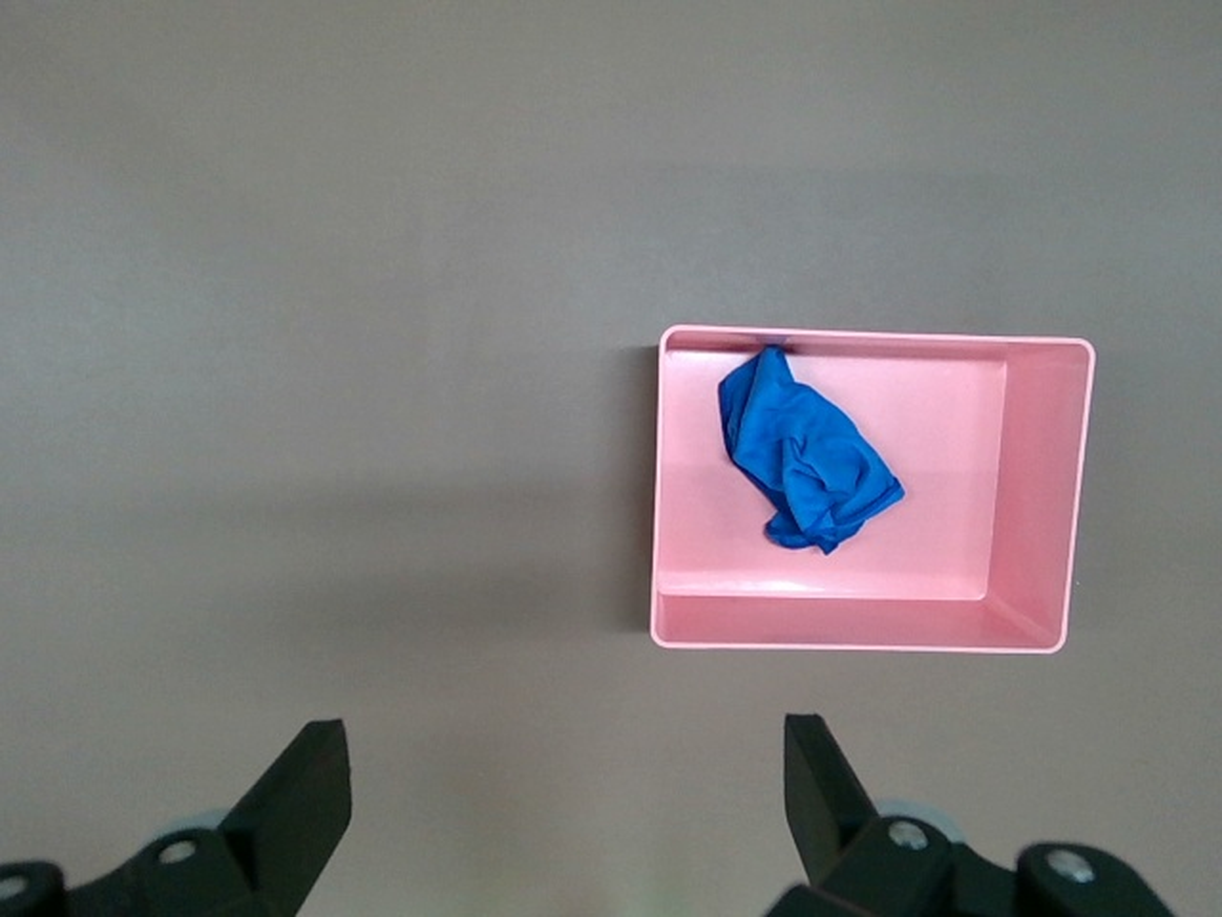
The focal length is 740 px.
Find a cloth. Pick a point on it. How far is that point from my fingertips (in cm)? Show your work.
Where the fingertips would meet: at (566, 730), depth ~ 16.4 cm
Cloth: at (791, 440), depth ~ 59.5 cm
Forward = object depth - fingertip depth = 59.5 - 16.4 = 43.1 cm
Right of the fingertips ~ 15.2 cm
Down from the fingertips ~ -7.7 cm
Straight-line distance = sqrt(forward**2 + right**2 + down**2) = sqrt(43.1**2 + 15.2**2 + (-7.7)**2) = 46.3 cm
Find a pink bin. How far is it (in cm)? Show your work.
Pixel: (974, 419)
Edge pixels: (657, 486), (1077, 498)
Apparent span = sqrt((1077 - 657)**2 + (498 - 486)**2) = 420 px
Actual span ~ 33.0 cm
Depth = focal length * actual span / apparent span = 740 * 33.0 / 420 = 58.1 cm
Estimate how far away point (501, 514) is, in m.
0.650
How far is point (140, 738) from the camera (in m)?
0.672
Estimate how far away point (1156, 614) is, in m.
0.668
